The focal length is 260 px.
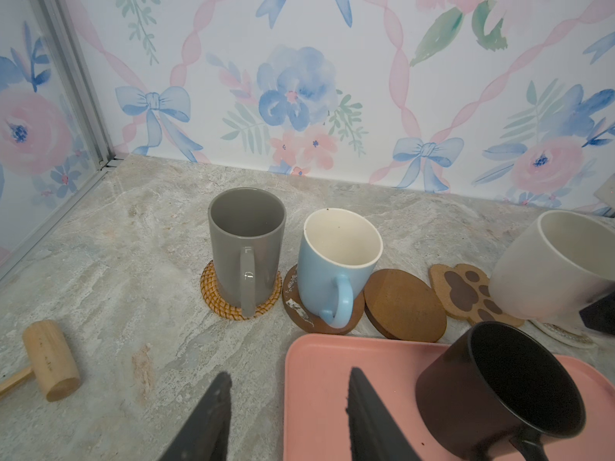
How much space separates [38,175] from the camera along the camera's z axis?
395mm

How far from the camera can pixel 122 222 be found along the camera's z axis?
37.8 cm

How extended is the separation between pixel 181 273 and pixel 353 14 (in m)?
0.463

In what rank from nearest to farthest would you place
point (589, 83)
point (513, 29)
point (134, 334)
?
point (134, 334)
point (513, 29)
point (589, 83)

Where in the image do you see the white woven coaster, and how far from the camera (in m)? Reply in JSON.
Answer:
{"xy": [565, 338], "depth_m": 0.371}

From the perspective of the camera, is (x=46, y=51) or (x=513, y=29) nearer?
(x=46, y=51)

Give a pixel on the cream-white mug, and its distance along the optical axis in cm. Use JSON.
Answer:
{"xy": [561, 271], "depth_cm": 25.9}

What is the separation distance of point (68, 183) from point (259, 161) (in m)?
0.372

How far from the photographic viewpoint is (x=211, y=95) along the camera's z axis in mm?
489

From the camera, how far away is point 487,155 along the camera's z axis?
59.6 cm

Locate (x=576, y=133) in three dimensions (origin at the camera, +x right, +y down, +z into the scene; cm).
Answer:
(53.7, -18.2, 57.8)

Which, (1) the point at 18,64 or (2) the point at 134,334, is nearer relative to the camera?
(2) the point at 134,334

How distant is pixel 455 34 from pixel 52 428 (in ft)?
2.324

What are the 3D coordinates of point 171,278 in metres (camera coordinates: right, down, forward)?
(-0.181, 0.060, 0.327)

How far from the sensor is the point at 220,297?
31.4 centimetres

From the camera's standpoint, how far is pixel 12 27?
0.340 metres

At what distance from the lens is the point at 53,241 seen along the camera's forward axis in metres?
0.331

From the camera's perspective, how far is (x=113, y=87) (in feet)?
1.538

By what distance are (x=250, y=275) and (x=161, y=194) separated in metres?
0.315
